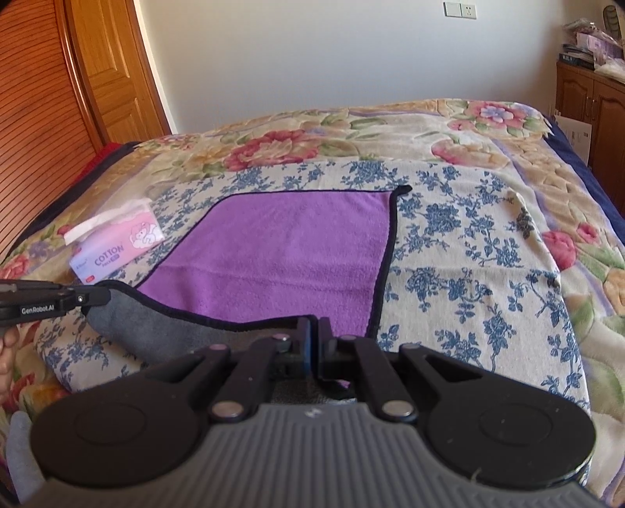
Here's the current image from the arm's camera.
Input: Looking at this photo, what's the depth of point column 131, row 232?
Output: 14.2 in
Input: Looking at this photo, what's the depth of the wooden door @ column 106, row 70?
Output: 44.3 in
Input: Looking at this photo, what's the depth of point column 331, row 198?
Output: 15.9 in
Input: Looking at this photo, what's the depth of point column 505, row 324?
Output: 8.1 in
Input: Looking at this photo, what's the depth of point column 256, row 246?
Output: 13.5 in
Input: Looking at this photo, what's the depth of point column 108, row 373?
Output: 8.9 in
